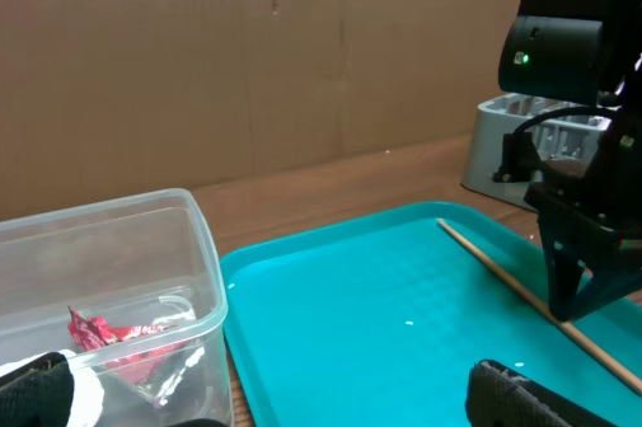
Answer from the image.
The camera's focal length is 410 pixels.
side shift to align with the chopstick	right by 0.24 m
Aim at the chopstick image vertical direction	down
sideways move to the teal tray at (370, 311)	right by 0.09 m
the chopstick offset from fingertips along pointing direction	0.12 m
fingers to the teal tray forward along the tool axis	0.22 m
